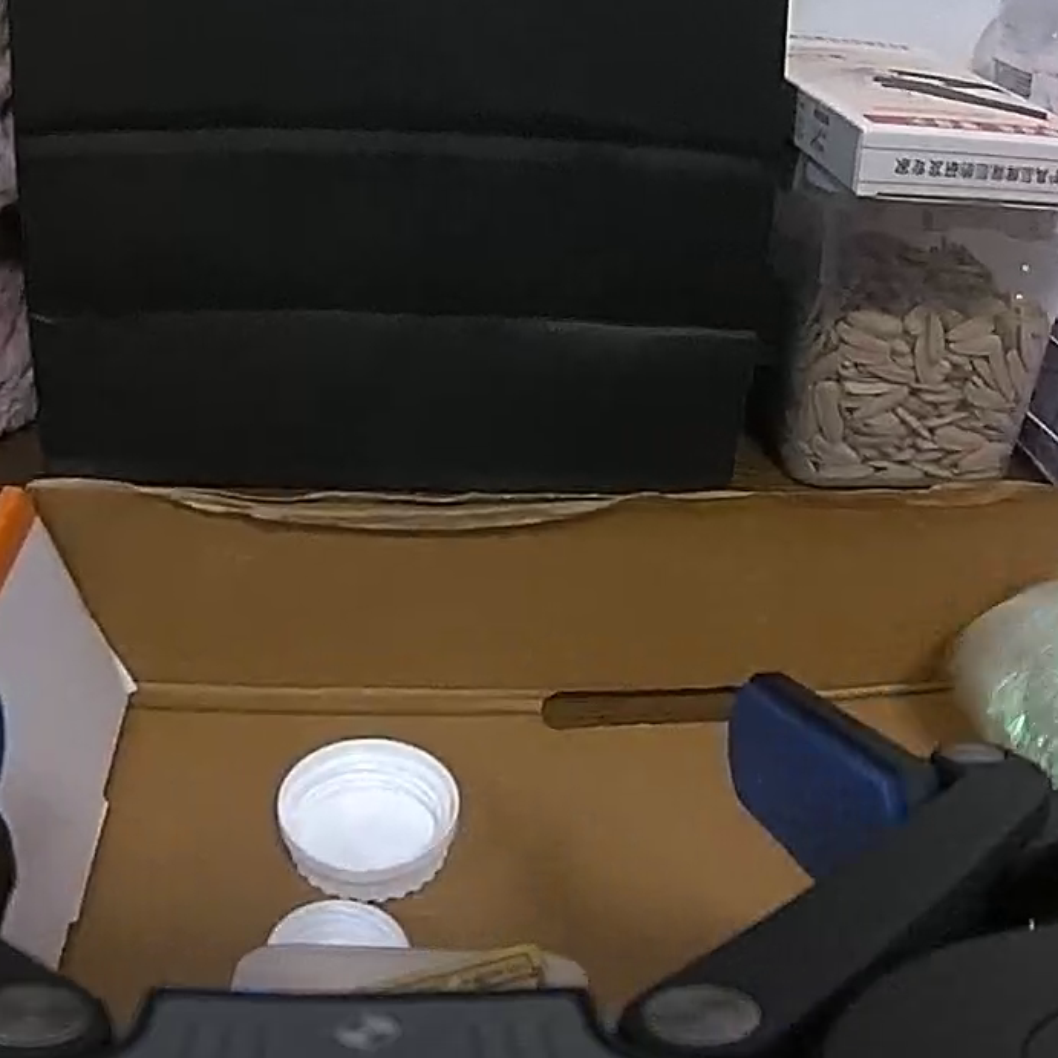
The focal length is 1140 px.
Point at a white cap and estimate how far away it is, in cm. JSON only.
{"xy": [371, 810], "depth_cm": 25.2}
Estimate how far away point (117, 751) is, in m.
0.287
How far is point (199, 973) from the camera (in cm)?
23.0
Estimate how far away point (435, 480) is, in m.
0.413
